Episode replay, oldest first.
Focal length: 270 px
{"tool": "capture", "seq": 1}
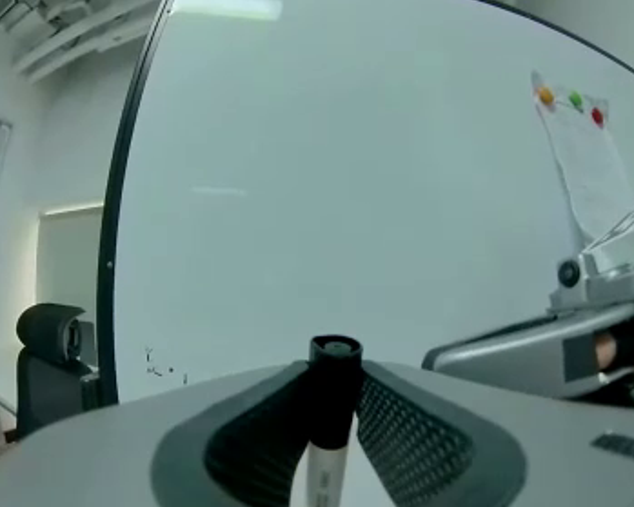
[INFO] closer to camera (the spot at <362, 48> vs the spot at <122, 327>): spot at <122, 327>
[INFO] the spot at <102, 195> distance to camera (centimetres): 150
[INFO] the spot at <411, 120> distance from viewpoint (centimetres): 27
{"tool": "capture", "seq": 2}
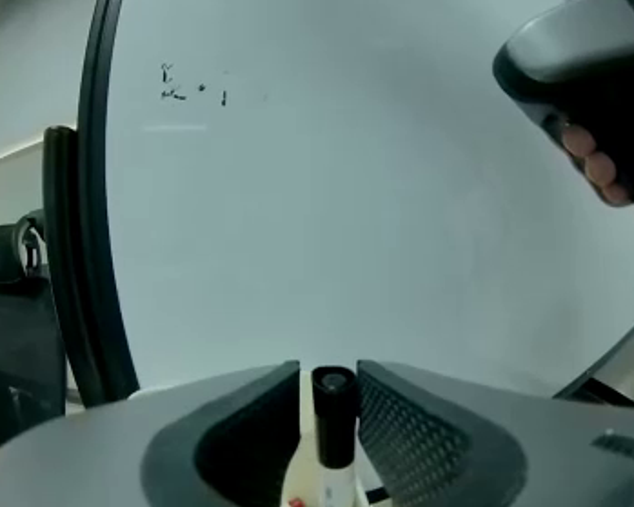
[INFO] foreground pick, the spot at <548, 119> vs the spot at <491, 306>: spot at <548, 119>
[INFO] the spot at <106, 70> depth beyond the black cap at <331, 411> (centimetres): 3
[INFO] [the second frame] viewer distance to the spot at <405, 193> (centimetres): 18
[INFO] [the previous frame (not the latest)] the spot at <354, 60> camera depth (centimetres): 28
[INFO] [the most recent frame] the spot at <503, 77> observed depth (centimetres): 8
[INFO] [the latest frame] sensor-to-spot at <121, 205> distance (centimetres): 14
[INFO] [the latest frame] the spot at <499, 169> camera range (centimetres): 20
